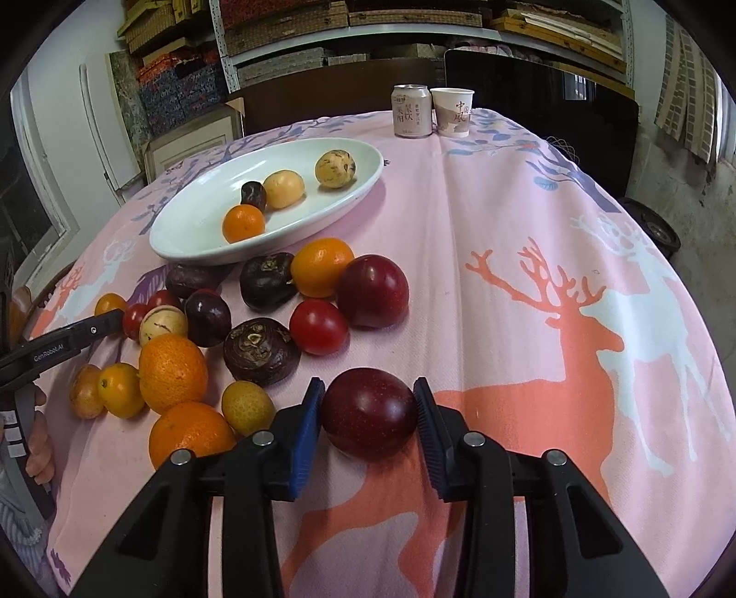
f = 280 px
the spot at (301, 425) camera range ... 8.3 cm
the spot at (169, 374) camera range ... 11.2 cm
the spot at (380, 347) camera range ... 15.1 cm
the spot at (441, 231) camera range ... 21.2 cm
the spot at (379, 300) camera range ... 14.2 cm
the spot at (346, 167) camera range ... 25.1 cm
